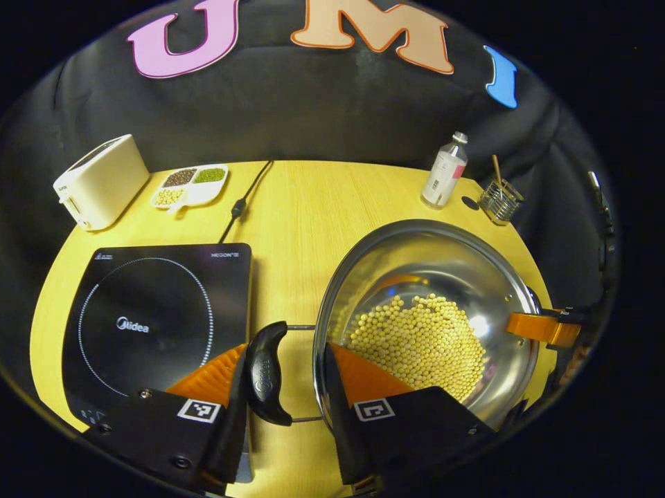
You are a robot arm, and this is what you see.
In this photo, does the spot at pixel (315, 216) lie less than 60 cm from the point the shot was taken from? Yes.
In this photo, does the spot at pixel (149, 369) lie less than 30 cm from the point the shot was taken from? Yes.
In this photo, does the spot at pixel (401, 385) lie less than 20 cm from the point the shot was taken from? Yes.
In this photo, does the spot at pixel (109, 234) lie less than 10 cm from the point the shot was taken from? No.
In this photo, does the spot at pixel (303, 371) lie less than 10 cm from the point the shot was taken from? No.
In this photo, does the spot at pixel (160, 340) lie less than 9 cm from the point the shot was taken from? No.
